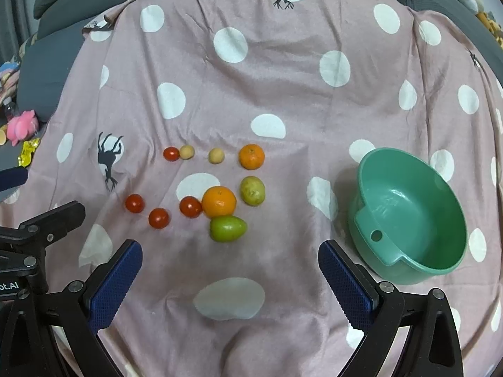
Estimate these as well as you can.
Q: is the large orange near (218, 200) over 0.02 m wide
A: yep
Q: Camera-to-green fruit near (226, 229) range?
A: Around 0.252 m.
Q: So how far away from us is the large orange near (218, 200) in this picture?
A: 0.272 m, roughly.
